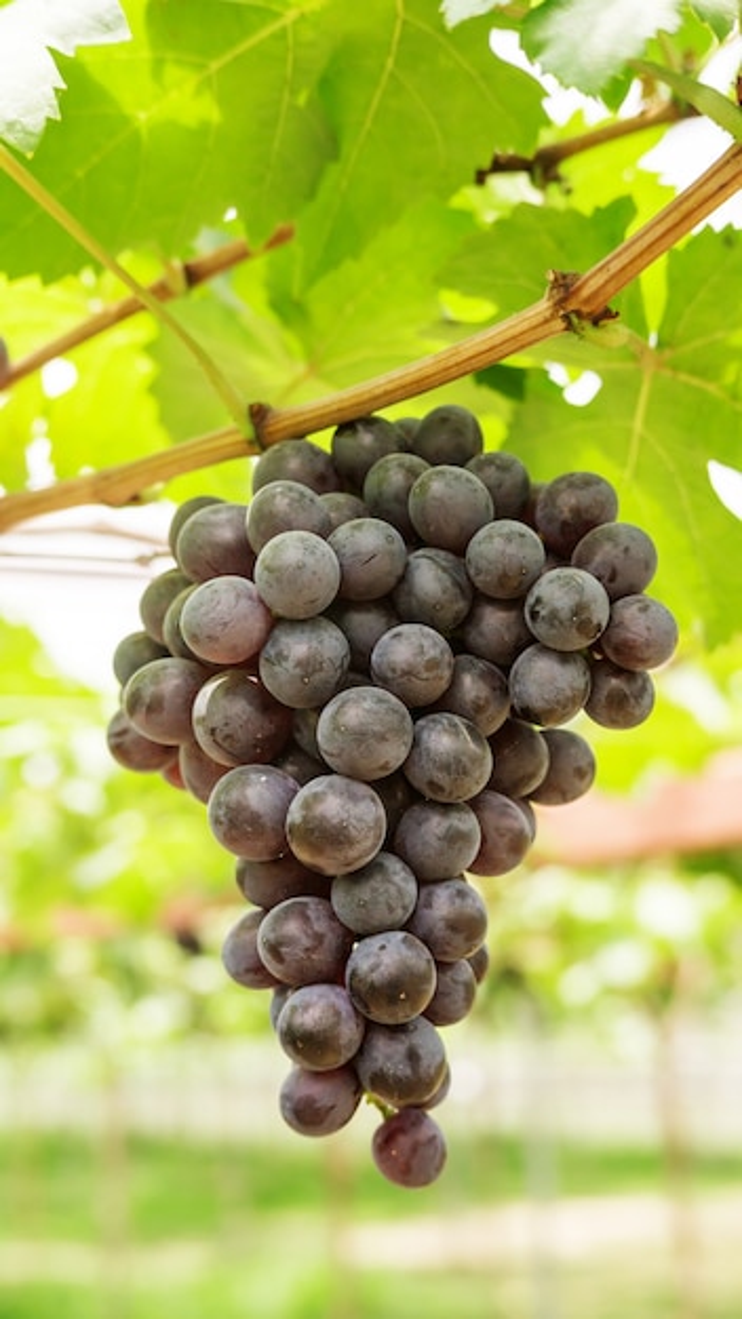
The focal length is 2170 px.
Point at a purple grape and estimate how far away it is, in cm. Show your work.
Location: (409, 1149)
Edge pixels: (399, 1111), (420, 1185)
Size in pixels = √((420 − 399)² + (1185 − 1111)²) = 77 px
True size ≈ 2.1 cm
Depth = focal length × true size ÷ size in pixels = 2170 × 2.1 ÷ 77 = 59.2 cm
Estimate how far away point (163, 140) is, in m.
0.706
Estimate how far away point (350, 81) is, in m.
0.702
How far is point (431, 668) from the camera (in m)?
0.590
